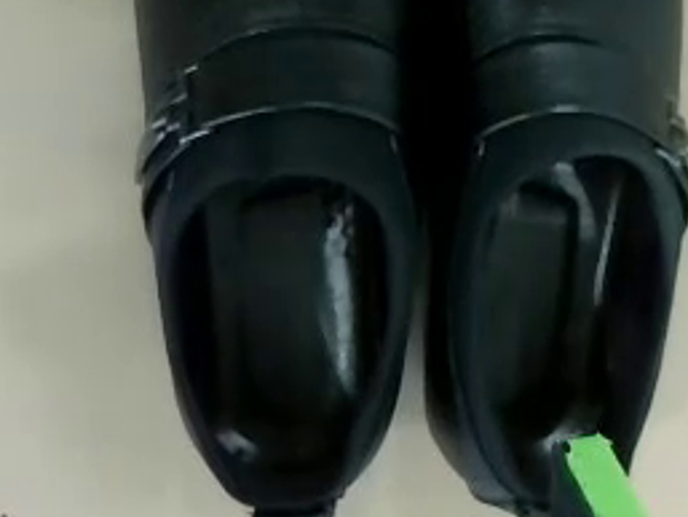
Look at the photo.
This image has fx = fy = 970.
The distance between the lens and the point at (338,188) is 24.3 cm.
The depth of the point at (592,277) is 27.0 cm.
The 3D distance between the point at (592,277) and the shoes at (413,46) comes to 8.2 cm.
